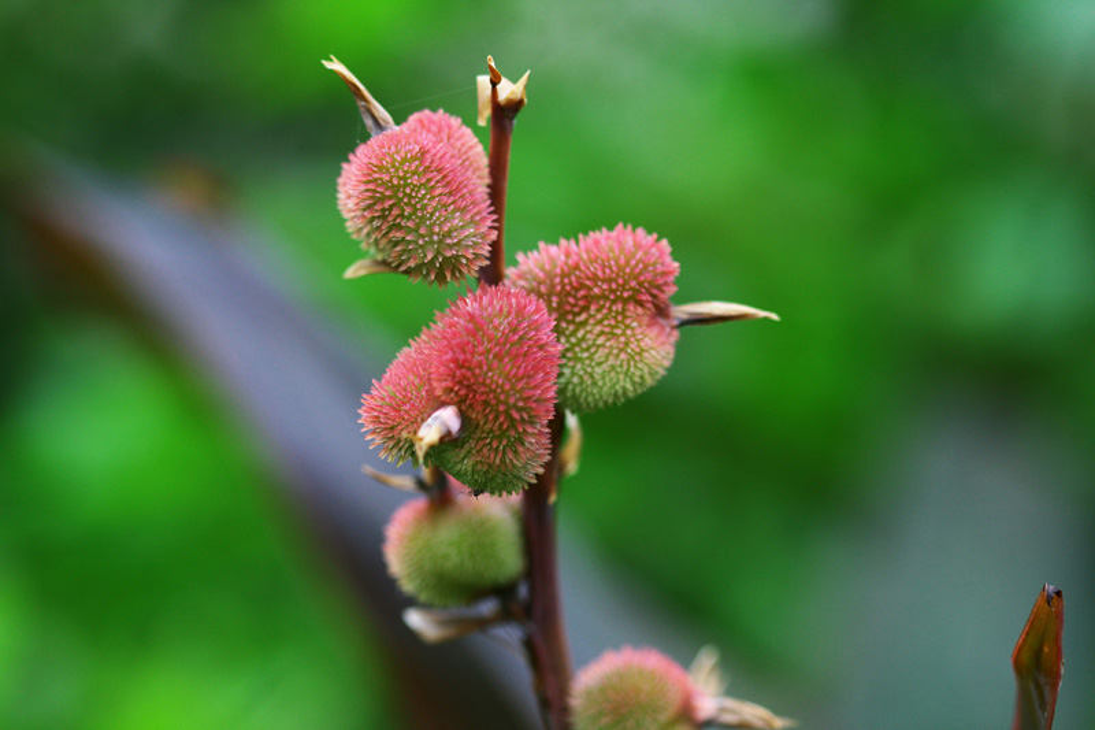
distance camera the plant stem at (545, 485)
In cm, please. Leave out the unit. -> 17
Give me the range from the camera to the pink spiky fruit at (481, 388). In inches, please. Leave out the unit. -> 6
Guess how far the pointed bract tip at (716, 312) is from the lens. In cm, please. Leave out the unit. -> 17
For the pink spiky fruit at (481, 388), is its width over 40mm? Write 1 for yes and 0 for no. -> 0
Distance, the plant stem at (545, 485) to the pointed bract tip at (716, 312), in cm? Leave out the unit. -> 4
